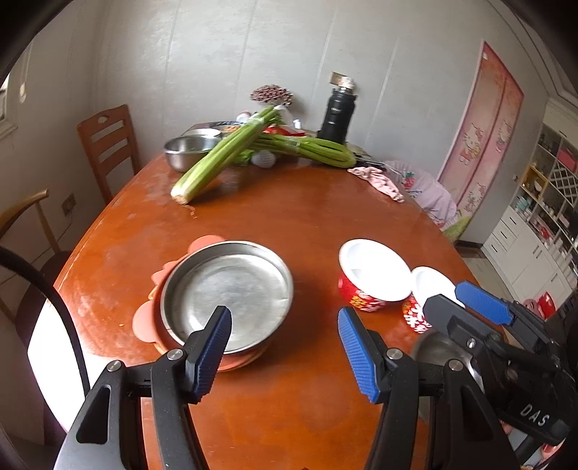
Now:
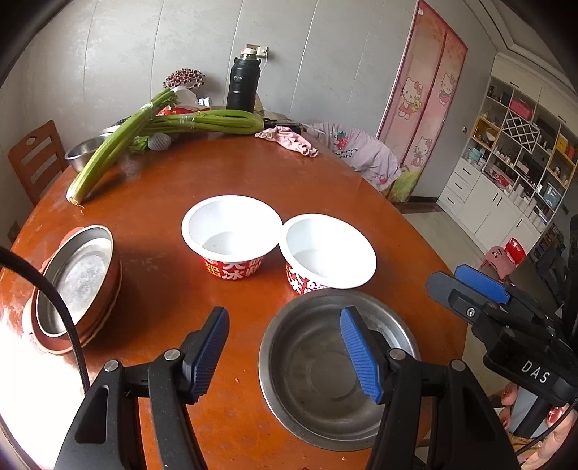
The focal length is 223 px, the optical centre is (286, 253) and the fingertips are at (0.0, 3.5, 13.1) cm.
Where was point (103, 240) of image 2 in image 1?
[251, 258]
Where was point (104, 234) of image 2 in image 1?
[253, 251]
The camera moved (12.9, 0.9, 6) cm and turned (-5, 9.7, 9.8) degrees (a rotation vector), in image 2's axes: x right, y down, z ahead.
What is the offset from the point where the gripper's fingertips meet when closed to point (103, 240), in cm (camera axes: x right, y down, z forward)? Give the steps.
Match in image 1: (251, 258)
Lens distortion: too large to triangulate
Estimated depth ≈ 18.8 cm
Right of the camera ≈ -20.7 cm
Down from the camera ≈ -1.4 cm
Offset = (right, down, depth) − fingertips = (-20.7, -1.4, 18.8) − (0.0, 3.5, 13.1) = (-20.7, -4.9, 5.7) cm
Between the fingers? no
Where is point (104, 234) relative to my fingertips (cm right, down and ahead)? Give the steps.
Match in image 1: (253, 251)
Lens distortion: too large to triangulate
Estimated depth ≈ 18.4 cm
Right of the camera ≈ -20.2 cm
Down from the camera ≈ -2.1 cm
Offset = (right, down, depth) − fingertips = (-20.2, -2.1, 18.4) − (0.0, 3.5, 13.1) = (-20.2, -5.6, 5.3) cm
Between the fingers? no
